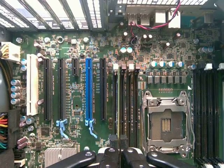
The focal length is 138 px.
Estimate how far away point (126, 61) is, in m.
0.213
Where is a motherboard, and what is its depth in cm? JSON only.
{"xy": [76, 70], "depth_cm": 20.2}
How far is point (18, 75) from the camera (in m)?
0.206
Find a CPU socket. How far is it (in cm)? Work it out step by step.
Location: (167, 122)
Edges: (143, 124), (191, 123)
Span in the image = √((191 − 143)² + (124 − 123)²) = 48 px
Real span ≈ 7.3 cm
Depth = focal length × real span / span in the image = 138 × 7.3 / 48 = 21.0 cm
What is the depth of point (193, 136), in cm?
21.0
